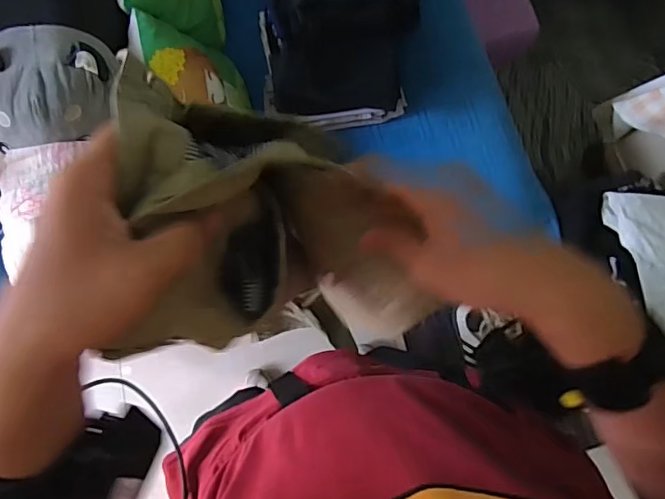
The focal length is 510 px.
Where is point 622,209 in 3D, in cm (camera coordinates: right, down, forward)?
(62.6, -9.3, 119.1)

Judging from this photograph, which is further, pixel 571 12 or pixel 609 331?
pixel 571 12

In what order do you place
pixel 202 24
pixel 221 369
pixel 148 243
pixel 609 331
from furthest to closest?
pixel 221 369 > pixel 202 24 > pixel 609 331 > pixel 148 243

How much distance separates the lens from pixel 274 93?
1.109 meters

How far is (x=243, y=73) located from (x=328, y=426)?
0.972 m

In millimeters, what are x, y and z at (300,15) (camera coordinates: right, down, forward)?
(-66, -477, 1007)

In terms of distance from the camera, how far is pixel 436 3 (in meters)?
1.264

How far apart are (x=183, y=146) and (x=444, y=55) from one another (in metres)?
1.123

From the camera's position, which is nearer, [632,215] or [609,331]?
[609,331]

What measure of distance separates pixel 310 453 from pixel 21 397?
0.231 m

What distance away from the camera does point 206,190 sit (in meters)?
0.254

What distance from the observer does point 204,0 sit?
1105 mm

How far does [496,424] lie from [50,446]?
285 millimetres

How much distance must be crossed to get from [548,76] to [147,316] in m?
1.790

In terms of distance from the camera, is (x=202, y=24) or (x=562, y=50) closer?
(x=202, y=24)

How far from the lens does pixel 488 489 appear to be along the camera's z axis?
1.062 ft

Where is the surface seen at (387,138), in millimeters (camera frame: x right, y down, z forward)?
(122, -252, 1160)

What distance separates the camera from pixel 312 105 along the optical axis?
3.609 feet

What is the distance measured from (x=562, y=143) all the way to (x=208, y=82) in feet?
3.954

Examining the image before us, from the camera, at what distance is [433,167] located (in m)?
1.156

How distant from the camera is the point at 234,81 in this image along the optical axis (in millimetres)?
1079

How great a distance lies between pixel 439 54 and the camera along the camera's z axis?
1238 mm

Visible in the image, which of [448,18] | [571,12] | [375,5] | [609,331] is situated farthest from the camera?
[571,12]
